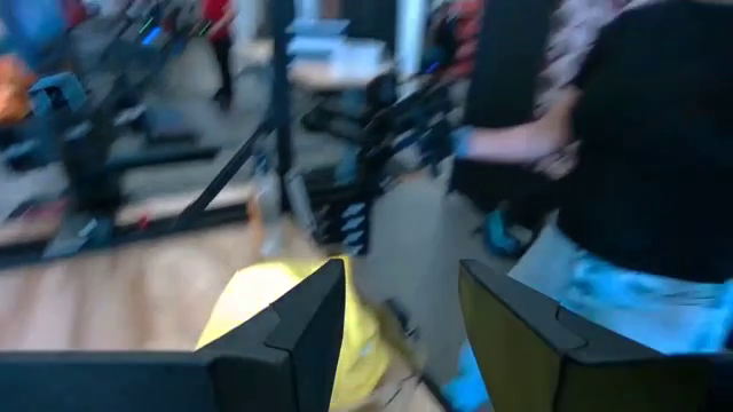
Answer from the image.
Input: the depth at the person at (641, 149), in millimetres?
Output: ~603 millimetres
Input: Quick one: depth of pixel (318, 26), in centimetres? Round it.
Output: ~250 centimetres
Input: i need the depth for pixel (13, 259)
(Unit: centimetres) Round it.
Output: ~65 centimetres
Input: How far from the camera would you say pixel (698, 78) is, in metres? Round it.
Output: ~0.54 metres
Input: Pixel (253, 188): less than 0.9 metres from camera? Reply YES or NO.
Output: YES
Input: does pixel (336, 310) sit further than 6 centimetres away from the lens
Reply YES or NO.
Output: YES
